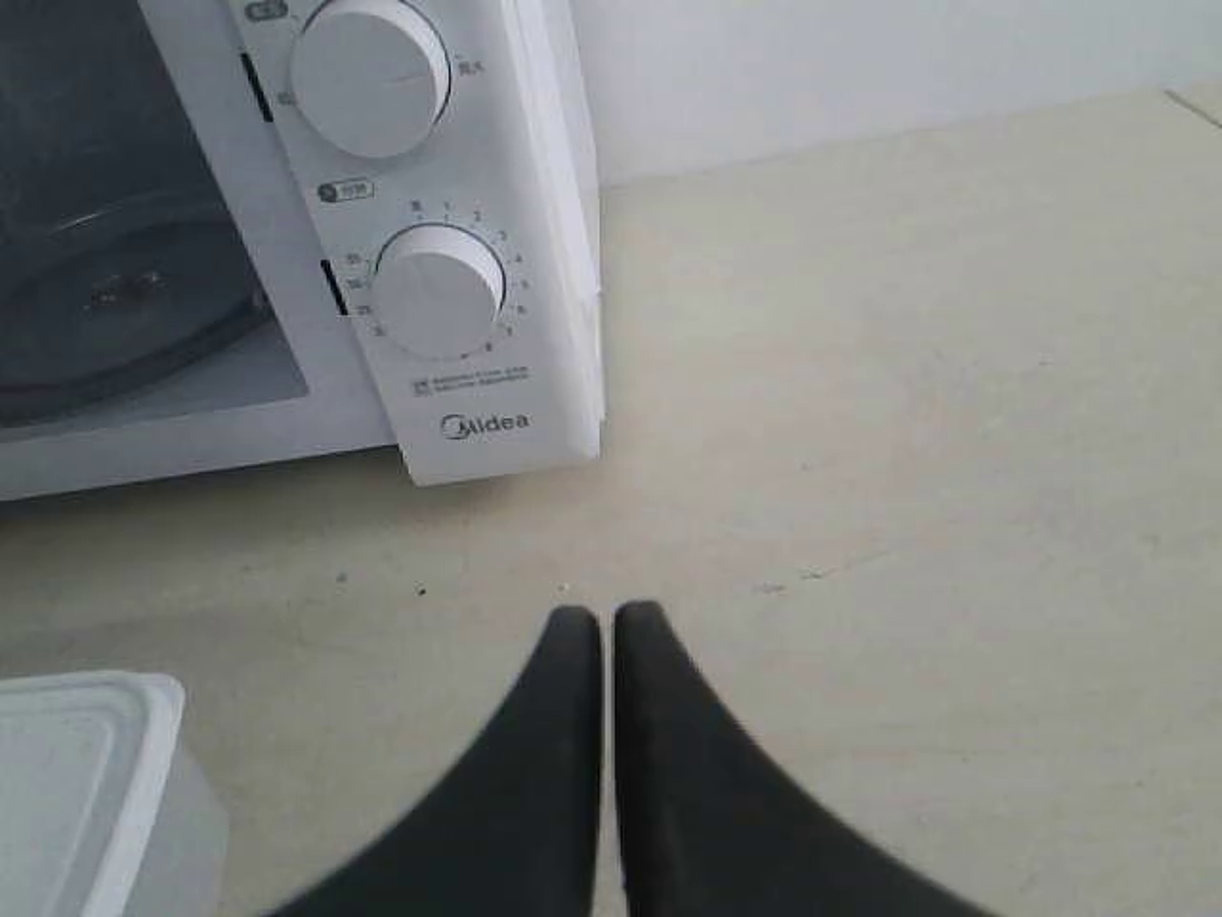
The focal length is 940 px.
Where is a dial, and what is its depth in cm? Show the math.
Location: (442, 291)
Edge pixels: (376, 269), (497, 315)
Size in pixels = √((497 − 376)² + (315 − 269)²) = 129 px
Real size ≈ 4.3 cm
Depth = focal length × real size / size in pixels = 940 × 4.3 / 129 = 31.3 cm
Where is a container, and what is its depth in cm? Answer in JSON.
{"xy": [77, 784], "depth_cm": 23.4}
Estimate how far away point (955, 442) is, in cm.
39.1
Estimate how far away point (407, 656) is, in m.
0.35
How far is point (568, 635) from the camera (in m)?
0.11
